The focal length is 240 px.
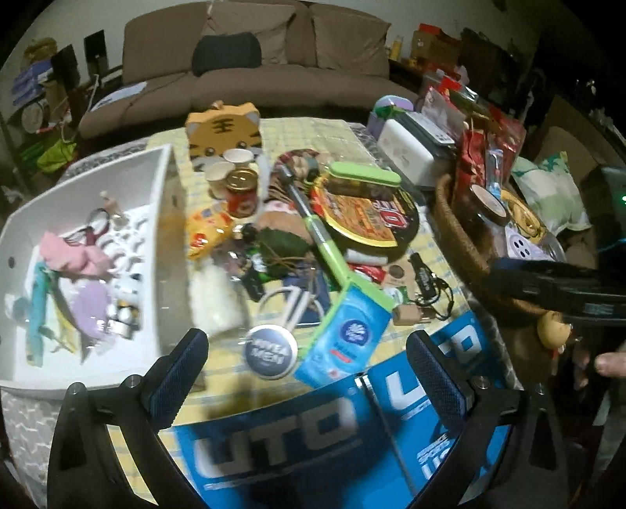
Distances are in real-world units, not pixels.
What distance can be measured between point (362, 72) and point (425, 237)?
1.447m

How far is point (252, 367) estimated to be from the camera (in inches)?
8.71

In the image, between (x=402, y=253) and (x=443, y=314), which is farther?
(x=402, y=253)

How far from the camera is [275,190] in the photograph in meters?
0.326

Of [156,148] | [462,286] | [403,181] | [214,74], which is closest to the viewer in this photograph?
[156,148]

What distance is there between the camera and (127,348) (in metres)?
0.210

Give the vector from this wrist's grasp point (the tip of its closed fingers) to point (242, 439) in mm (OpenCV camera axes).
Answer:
(-50, 105, 15)

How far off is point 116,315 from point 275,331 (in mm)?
180

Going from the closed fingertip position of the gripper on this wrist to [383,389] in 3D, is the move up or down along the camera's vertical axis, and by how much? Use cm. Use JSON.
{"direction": "down", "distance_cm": 7.9}

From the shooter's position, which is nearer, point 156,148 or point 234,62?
point 156,148

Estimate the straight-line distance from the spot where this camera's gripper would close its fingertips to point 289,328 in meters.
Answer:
0.134

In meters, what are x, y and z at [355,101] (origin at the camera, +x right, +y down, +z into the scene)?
(0.237, -0.778, 0.985)

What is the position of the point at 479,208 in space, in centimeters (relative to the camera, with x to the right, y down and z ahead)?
(27.0, -8.2, 30.2)

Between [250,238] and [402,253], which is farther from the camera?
[402,253]

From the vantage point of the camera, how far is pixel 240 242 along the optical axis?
0.306 m

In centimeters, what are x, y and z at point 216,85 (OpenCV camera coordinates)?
(-40.1, -76.4, 79.8)

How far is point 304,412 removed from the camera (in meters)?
0.166

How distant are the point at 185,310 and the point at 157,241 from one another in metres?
0.079

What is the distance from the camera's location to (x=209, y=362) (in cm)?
22.8

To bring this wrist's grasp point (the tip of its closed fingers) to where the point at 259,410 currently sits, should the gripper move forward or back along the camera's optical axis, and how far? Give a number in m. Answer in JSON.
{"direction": "forward", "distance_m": 0.033}

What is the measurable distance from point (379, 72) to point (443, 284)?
5.226 ft

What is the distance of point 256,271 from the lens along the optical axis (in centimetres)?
28.5

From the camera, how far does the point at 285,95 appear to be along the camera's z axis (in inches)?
34.64

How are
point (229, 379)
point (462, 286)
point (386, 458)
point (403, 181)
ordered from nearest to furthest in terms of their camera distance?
point (386, 458), point (229, 379), point (462, 286), point (403, 181)

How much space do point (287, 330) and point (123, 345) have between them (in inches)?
7.94

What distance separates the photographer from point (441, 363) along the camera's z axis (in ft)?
0.255

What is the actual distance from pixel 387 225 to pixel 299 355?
203 millimetres
